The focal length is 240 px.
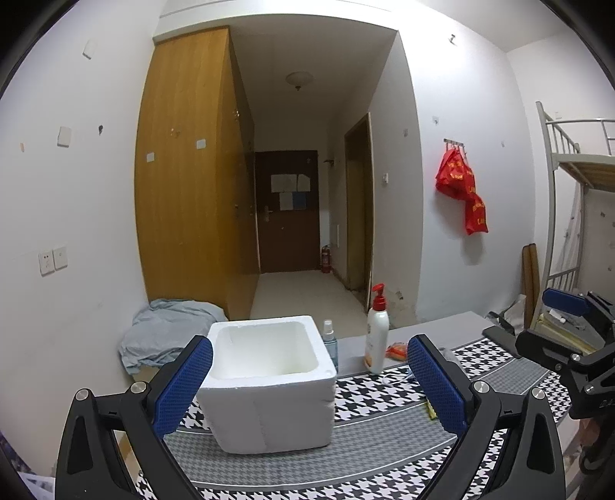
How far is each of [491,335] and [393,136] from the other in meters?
1.630

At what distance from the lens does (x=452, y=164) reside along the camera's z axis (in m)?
1.227

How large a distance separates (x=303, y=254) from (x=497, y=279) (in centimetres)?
302.8

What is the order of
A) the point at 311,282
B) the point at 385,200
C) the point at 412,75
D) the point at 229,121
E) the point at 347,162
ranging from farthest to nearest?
the point at 311,282 → the point at 347,162 → the point at 385,200 → the point at 229,121 → the point at 412,75

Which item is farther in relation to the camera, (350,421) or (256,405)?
(350,421)

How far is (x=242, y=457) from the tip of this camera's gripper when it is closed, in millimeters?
315

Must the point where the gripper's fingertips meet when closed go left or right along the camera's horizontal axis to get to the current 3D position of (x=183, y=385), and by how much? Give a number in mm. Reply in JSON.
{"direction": "left", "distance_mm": 50}

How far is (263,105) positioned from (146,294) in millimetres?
2853

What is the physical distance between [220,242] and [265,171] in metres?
2.674

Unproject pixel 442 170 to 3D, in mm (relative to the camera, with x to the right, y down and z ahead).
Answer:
(846, -622, 1244)

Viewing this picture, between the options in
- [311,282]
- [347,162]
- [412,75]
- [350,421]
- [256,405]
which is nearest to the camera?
[256,405]

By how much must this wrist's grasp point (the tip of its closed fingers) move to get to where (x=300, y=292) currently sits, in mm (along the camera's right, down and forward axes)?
(-123, 289, 2983)

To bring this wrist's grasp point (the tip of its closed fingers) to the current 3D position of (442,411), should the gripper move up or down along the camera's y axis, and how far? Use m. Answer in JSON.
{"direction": "down", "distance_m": 0.020}

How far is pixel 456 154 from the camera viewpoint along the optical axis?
123.1 centimetres

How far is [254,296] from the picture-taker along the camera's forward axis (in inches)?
117.48

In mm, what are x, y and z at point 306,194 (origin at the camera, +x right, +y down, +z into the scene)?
(-40, -1214, 3812)

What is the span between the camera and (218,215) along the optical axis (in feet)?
4.411

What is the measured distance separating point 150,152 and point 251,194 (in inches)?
84.07

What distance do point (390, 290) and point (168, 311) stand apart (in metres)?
1.696

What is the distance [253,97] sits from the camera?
241.1 centimetres

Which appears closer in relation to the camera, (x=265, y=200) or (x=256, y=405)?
(x=256, y=405)

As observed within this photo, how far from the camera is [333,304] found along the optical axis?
2.708 meters

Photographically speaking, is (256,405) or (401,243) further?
(401,243)

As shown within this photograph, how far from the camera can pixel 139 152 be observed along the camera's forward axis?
3.642 ft

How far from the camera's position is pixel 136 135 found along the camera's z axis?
3.515 ft

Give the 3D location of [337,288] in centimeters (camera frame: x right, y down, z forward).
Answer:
(38.7, 28.3, 321.4)

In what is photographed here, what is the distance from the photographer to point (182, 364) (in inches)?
3.17
